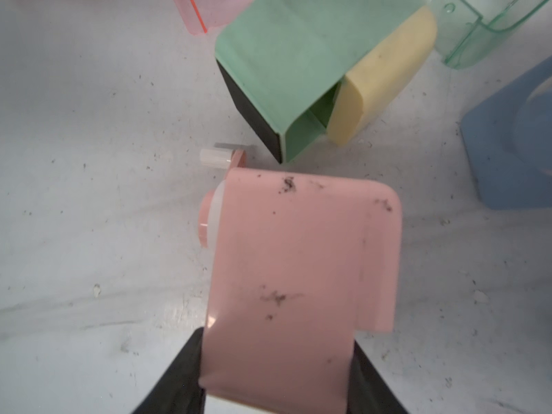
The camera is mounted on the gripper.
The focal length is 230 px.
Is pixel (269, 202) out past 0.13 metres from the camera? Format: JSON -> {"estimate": false}
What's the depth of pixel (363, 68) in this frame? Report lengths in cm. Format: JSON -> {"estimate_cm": 9.0}
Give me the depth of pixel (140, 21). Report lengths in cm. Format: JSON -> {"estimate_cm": 15.9}
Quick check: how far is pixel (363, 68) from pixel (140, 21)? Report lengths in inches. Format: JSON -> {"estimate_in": 6.4}
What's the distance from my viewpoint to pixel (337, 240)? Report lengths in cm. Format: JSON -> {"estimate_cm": 7.3}
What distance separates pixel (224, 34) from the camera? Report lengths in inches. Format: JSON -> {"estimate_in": 3.8}
